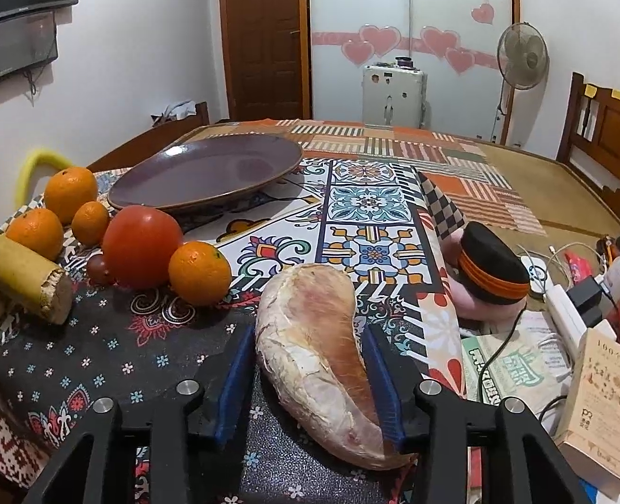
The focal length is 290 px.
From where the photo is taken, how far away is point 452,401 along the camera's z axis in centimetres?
6.6

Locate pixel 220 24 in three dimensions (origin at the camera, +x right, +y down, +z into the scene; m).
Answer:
(-0.838, -2.184, 2.084)

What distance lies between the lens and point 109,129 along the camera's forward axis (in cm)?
131.6

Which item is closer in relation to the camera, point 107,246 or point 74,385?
point 74,385

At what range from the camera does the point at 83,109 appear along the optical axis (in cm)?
107.5

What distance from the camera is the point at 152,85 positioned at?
1607 mm

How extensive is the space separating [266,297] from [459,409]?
84mm

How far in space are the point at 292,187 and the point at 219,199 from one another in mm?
86

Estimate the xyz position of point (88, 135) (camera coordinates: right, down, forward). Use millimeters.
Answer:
(-1202, -652, 1167)

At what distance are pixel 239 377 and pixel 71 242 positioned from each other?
9.32 inches

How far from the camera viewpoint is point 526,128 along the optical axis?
1451mm

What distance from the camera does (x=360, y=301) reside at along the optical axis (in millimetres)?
150

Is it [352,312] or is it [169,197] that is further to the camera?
[169,197]

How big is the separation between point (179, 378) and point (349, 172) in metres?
0.245

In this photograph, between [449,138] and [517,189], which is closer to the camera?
[517,189]

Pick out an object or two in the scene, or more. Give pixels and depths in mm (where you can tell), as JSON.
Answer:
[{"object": "black-and-orange cap", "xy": [490, 264], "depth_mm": 306}, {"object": "tomato", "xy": [141, 247], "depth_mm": 132}, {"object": "plate", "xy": [206, 172], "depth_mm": 281}, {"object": "curved pale pink-brown tuber", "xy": [319, 355], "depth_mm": 99}, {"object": "book", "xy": [603, 402]}]

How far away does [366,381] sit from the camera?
0.099 metres

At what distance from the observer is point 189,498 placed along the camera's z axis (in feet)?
0.126
